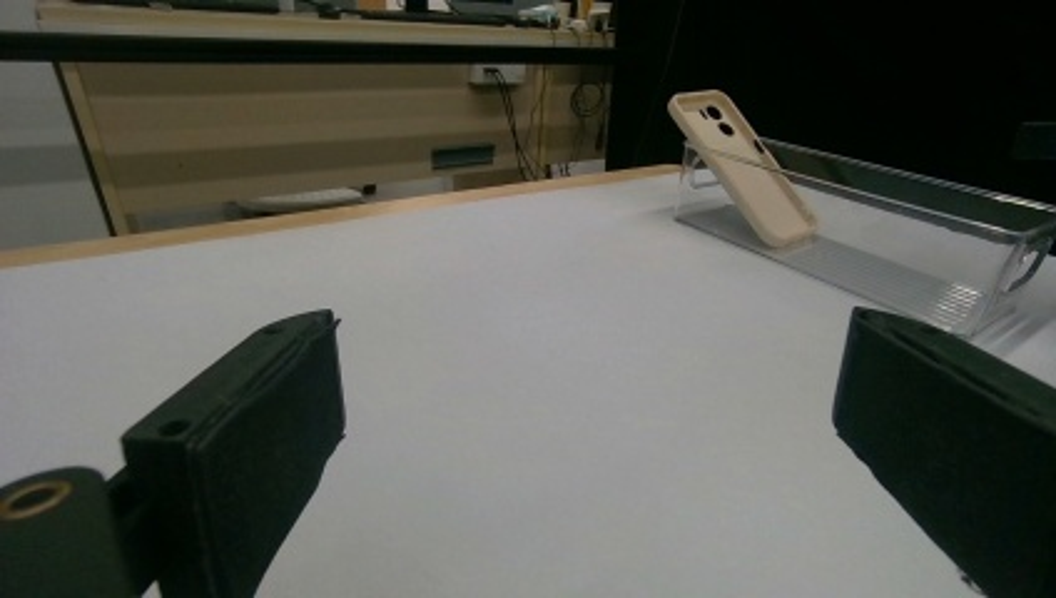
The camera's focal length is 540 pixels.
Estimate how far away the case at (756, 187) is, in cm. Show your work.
Real size ~ 17.6 cm
Endpoints: (686, 92), (798, 242)
Size in pixels = sqrt((798 - 686)**2 + (242 - 92)**2) = 187 px
Distance = focal length * real size / size in pixels = 540 * 17.6 / 187 = 50.8 cm
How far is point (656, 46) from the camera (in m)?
1.41
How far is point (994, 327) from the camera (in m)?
0.36
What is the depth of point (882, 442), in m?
0.08
